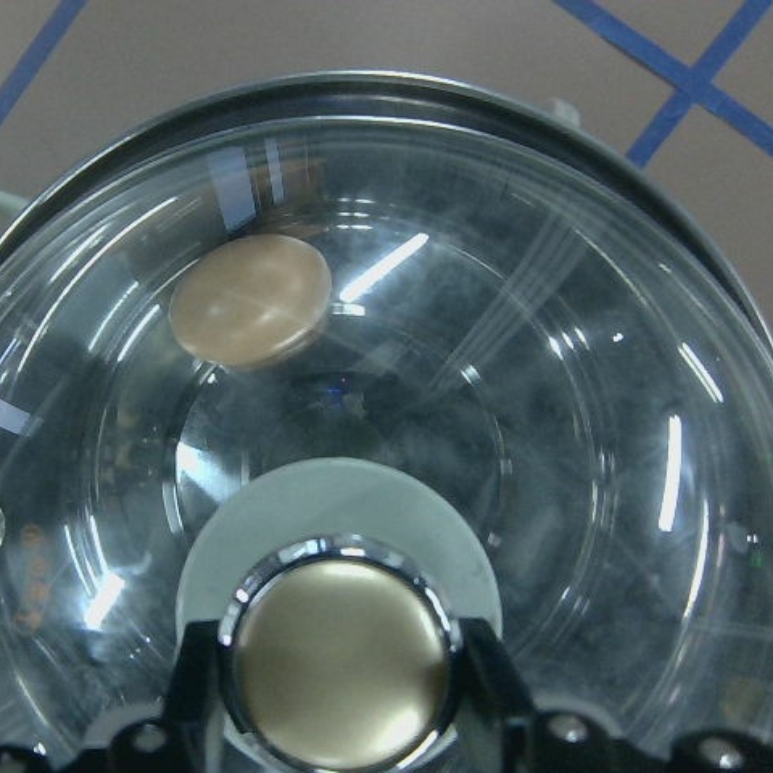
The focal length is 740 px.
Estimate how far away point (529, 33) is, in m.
0.318
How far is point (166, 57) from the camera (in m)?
0.327
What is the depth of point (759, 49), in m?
0.312
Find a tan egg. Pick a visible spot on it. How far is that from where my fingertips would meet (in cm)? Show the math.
Where the fingertips would meet: pixel (335, 661), depth ≈ 16.0 cm
Tan egg: pixel (252, 301), depth ≈ 23.5 cm
Forward = object depth - fingertip depth = 23.5 - 16.0 = 7.5 cm
Right of the fingertips ≈ -2.1 cm
Down from the fingertips ≈ -8.5 cm
Total distance = sqrt(forward^2 + right^2 + down^2) = sqrt(7.5^2 + (-2.1)^2 + (-8.5)^2) = 11.5 cm
